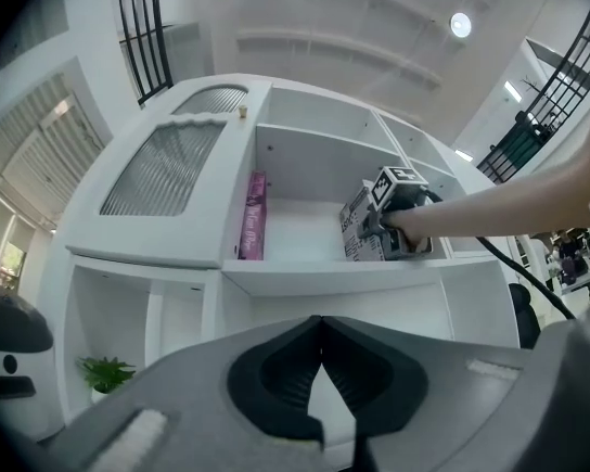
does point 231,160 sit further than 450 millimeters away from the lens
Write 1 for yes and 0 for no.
0

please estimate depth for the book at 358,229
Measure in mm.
About 385 millimeters from the camera.

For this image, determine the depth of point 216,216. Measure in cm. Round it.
Roughly 20 centimeters from the viewpoint.

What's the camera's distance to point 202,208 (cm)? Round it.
It's about 20 centimeters away.

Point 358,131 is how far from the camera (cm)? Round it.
Estimated at 60 centimeters.

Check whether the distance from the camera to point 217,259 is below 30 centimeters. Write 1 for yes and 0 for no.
1

